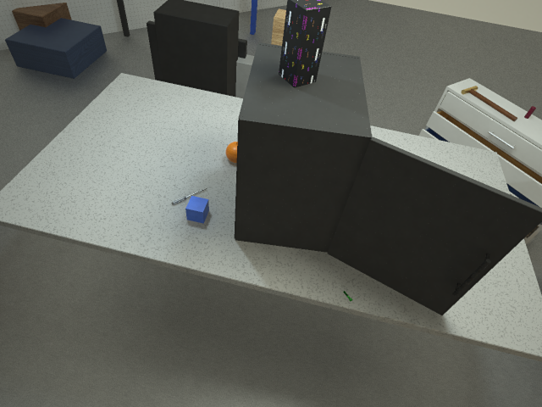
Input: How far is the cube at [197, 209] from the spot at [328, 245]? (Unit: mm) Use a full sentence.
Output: The actual distance between the cube at [197, 209] and the spot at [328, 245] is close to 430 millimetres.
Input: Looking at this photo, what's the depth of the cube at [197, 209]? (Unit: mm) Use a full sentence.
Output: The camera sees the cube at [197, 209] at a depth of 1156 millimetres.
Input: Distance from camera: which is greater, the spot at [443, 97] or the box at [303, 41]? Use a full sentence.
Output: In terms of distance to the camera, between the spot at [443, 97] and the box at [303, 41] the larger belongs to the spot at [443, 97].
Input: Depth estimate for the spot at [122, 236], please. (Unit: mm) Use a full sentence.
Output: Along the camera's viewing axis, the spot at [122, 236] is 1130 millimetres out.
